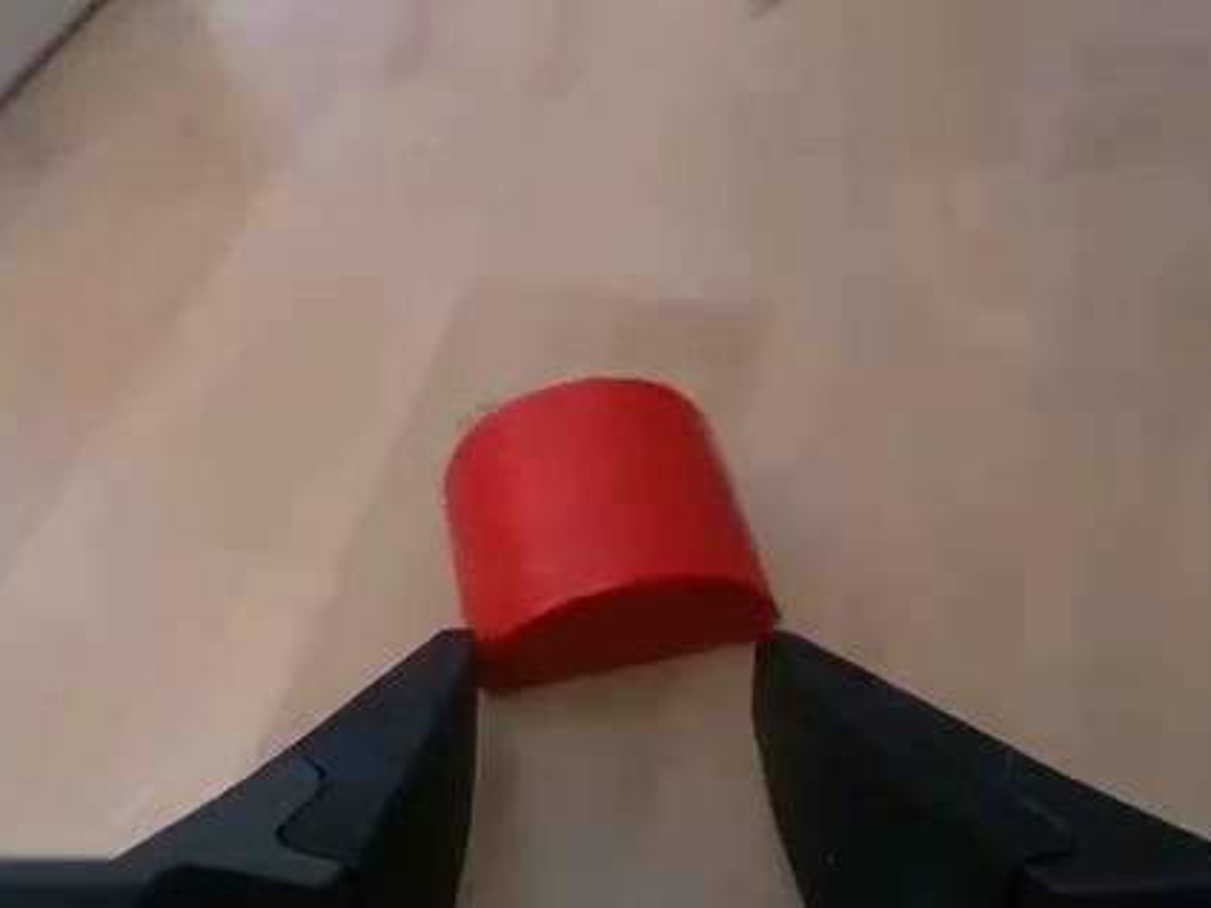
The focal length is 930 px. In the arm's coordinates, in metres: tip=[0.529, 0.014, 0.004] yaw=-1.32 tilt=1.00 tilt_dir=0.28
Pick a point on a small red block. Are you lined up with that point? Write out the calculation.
Small red block: pixel (602, 528)
Spot straight below the gripper: (613, 695)
Error right in the image: about -0.001 m
Error up in the image: about 0.014 m
Image right, in the arm's axes = (cos(yaw), sin(yaw)) = (cos(-1.32), sin(-1.32)) = (0.248, -0.969)
Image up, in the arm's axes = (-sin(yaw), cos(yaw)) = (0.969, 0.248)
Move = error right * image right + error up * image up = -0.001 * (0.248, -0.969) + 0.014 * (0.969, 0.248) = (0.013, 0.004) m
New position = tip + move = (0.529, 0.014) + (0.013, 0.004) = (0.542, 0.018) m
Distance to move = sqrt(0.013^2 + 0.004^2) = 0.014 m
Lined up (within 0.02 m)? 0.014 < 0.02, so yes
